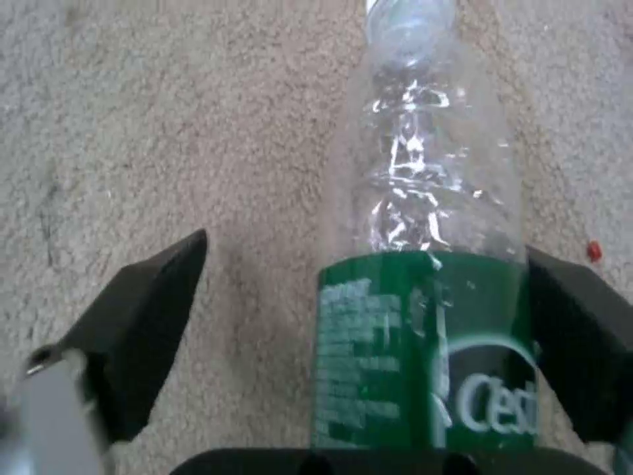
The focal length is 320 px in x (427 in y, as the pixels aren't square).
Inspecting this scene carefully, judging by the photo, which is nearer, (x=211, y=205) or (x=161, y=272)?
(x=161, y=272)

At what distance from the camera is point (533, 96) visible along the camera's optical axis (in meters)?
0.140

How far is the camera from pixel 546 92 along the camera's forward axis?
0.142 m

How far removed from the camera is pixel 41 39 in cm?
14.7

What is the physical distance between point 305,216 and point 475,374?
0.082 meters

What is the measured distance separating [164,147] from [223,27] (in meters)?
0.052

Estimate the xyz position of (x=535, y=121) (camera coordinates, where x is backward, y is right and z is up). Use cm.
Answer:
(-13.8, 9.4, 3.7)

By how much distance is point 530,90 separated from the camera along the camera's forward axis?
0.141 metres

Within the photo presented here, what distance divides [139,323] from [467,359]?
8.1cm

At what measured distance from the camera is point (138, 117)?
14.6cm

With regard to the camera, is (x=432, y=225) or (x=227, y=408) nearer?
(x=432, y=225)

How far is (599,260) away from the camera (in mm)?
126

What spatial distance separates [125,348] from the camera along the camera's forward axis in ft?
0.245

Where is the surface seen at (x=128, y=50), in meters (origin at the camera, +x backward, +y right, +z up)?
(-0.151, -0.090, 0.067)

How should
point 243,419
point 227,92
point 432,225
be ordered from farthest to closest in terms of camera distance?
1. point 227,92
2. point 243,419
3. point 432,225

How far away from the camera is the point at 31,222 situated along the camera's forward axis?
0.128 m

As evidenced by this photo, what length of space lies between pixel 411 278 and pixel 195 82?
0.123 m
